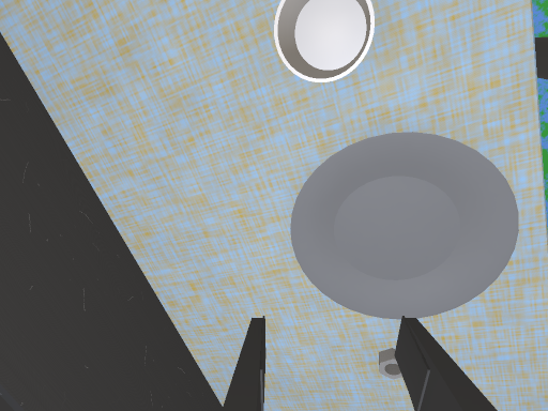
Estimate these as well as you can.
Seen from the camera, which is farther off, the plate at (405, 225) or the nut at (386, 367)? nut
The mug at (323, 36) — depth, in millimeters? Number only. 345
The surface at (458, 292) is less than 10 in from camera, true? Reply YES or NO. NO
